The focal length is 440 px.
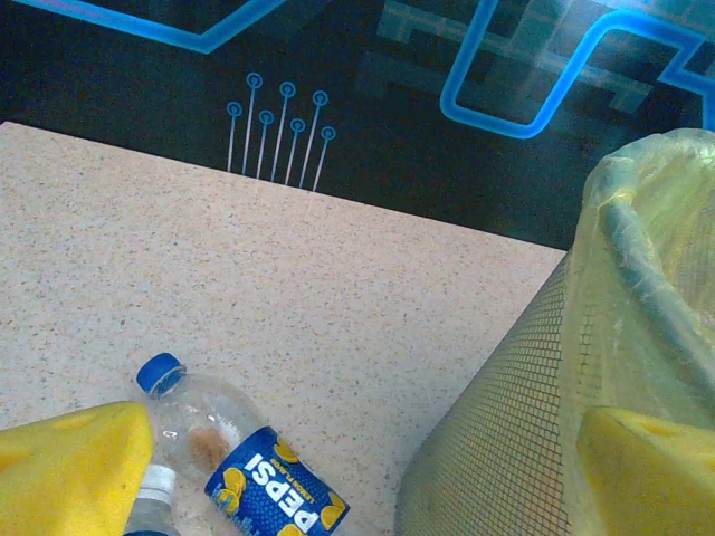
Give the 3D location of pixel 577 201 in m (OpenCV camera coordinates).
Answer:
(0.294, -0.088, 0.578)

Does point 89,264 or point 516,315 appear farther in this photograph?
point 516,315

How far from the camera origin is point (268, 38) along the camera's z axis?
442 millimetres

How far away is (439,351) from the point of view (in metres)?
0.445

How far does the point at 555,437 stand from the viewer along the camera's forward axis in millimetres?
161

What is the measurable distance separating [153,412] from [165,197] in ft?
0.856

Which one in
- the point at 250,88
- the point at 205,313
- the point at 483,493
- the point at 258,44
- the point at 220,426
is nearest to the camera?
the point at 483,493

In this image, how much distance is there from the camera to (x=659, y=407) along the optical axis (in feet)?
0.355

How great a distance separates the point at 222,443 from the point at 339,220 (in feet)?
1.060

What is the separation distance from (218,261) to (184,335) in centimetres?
9.4

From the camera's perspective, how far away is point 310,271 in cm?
47.2

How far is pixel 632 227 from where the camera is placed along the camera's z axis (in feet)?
0.453

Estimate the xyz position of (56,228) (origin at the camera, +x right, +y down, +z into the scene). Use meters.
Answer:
(-0.293, -0.038, 0.419)

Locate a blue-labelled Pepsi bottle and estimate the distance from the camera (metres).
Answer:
(240, 470), 0.266 metres

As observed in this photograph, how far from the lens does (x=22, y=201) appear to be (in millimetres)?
429

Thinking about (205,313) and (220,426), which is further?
(205,313)

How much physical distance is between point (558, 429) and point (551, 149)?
1.469 ft

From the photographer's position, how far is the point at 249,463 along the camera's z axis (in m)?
0.268
